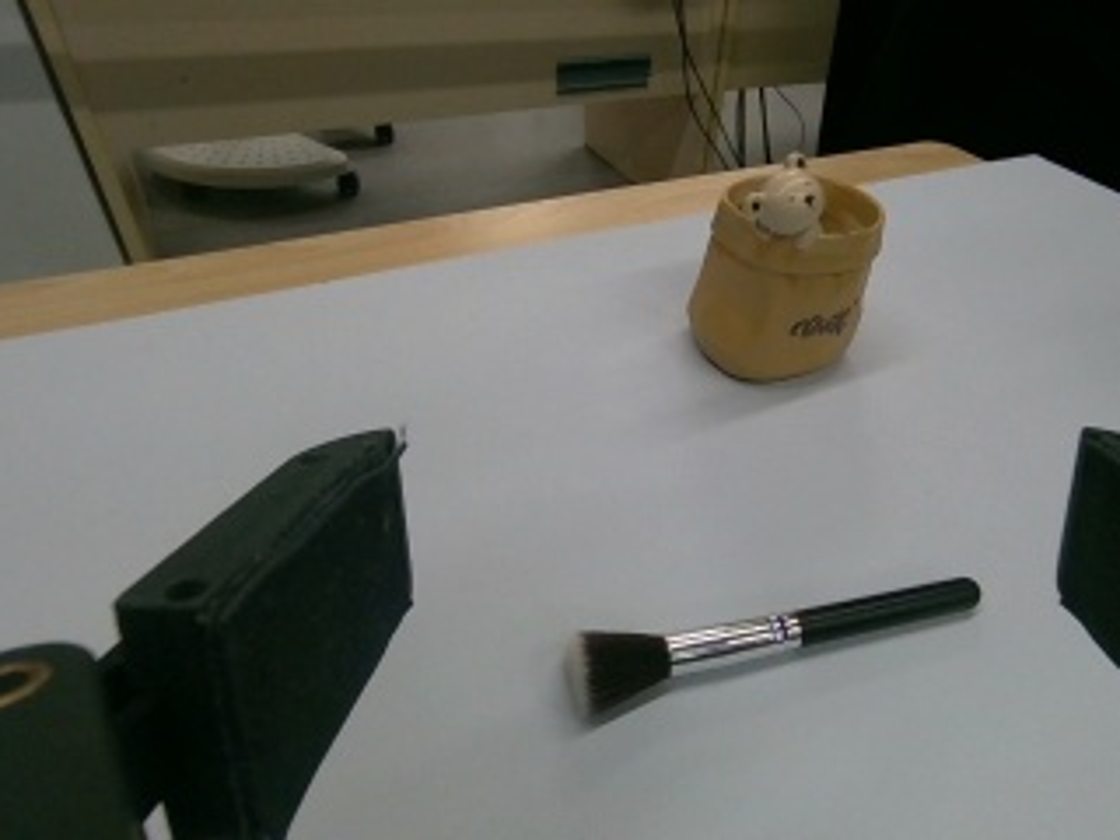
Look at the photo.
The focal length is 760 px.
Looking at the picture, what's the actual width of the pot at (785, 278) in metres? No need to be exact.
0.07m
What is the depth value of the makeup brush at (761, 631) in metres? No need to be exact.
0.25m
